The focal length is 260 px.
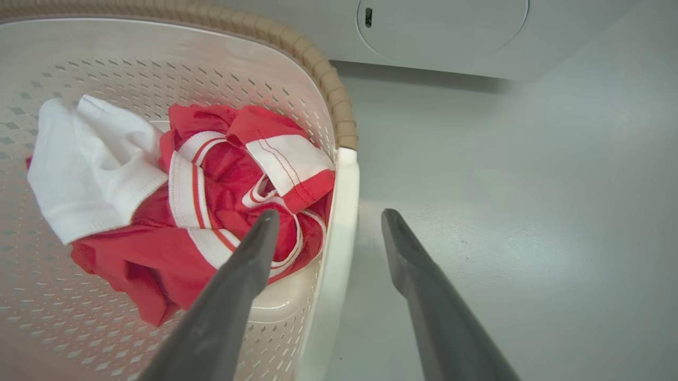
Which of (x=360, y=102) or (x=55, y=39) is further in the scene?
(x=360, y=102)

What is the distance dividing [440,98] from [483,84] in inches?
1.93

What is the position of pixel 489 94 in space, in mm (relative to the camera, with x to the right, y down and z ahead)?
(167, -131, 289)

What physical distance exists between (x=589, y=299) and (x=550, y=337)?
0.06 m

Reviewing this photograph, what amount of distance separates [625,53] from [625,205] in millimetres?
171

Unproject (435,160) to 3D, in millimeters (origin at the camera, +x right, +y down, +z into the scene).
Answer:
(107, -58, 292)

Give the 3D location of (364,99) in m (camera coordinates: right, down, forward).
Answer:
(0.029, -0.133, 0.310)

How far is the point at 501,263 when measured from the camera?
0.27m

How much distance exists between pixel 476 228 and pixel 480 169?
2.54 inches

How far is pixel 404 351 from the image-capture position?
0.766 feet

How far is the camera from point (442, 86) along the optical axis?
296 millimetres

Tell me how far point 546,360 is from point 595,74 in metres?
0.31

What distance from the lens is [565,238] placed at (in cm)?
26.5

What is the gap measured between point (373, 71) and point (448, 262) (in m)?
0.24

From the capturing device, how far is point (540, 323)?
0.857 feet

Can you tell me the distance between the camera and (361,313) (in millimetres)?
230

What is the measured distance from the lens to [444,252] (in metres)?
0.28

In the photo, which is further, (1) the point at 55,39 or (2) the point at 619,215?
(2) the point at 619,215

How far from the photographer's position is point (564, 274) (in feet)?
0.86

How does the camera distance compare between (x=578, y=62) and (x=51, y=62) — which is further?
(x=578, y=62)

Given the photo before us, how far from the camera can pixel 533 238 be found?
27.0cm
